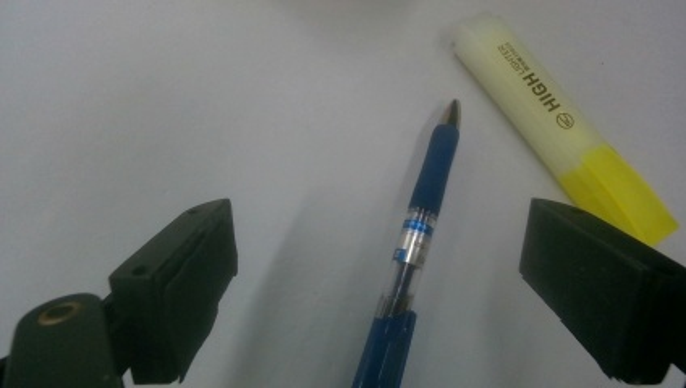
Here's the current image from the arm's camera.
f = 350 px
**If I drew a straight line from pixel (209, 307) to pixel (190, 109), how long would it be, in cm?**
That's roughly 10.6 centimeters.

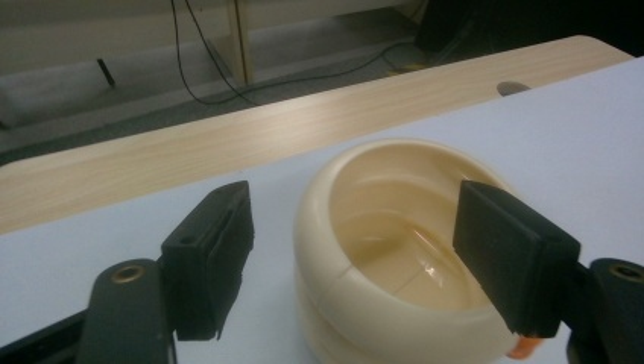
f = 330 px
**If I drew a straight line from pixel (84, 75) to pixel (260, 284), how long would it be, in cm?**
That's roughly 172.5 centimeters.

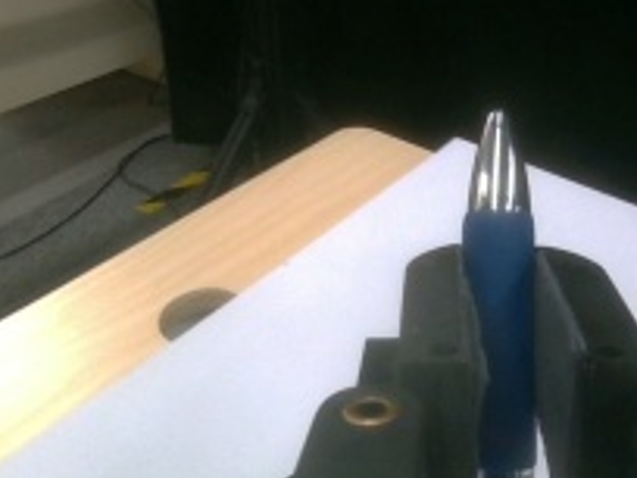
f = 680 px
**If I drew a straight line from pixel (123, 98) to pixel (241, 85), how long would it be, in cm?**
That's roughly 74.6 centimeters.

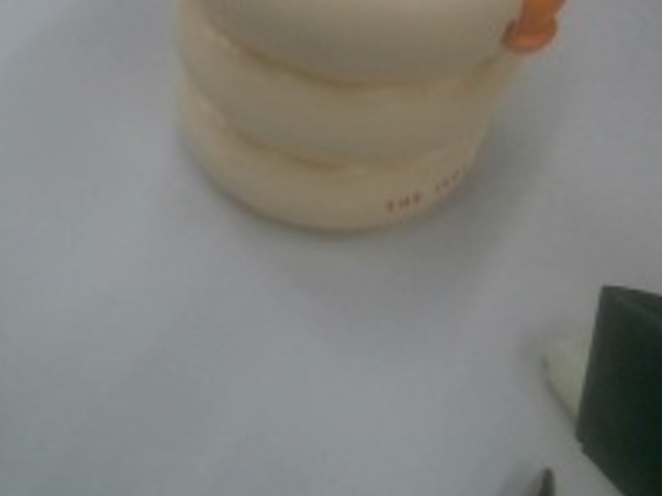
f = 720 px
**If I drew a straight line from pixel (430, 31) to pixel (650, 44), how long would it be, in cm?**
That's roughly 17.9 centimeters.

